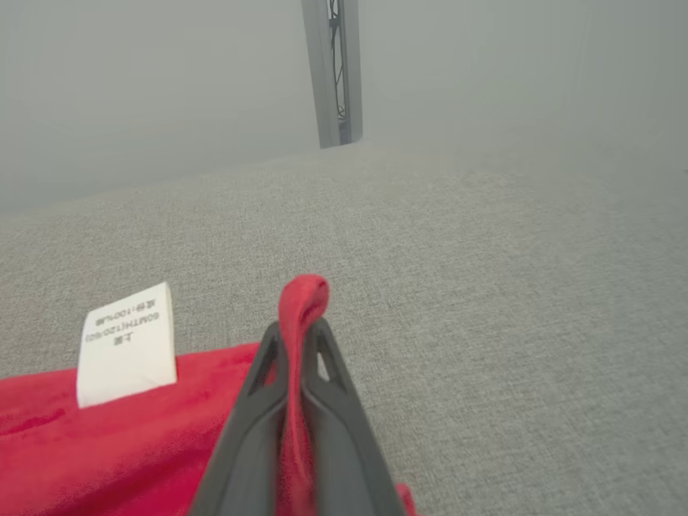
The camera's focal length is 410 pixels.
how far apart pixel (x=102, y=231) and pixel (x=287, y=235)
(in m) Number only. 0.136
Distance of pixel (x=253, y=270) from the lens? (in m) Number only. 0.221
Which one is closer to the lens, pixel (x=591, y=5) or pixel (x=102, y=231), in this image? pixel (x=102, y=231)
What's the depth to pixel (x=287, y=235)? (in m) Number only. 0.245
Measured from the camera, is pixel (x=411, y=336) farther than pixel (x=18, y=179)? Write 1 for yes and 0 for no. 0
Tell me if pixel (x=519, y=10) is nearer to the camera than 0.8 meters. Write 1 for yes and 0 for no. 1
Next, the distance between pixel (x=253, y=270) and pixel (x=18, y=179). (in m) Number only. 0.525
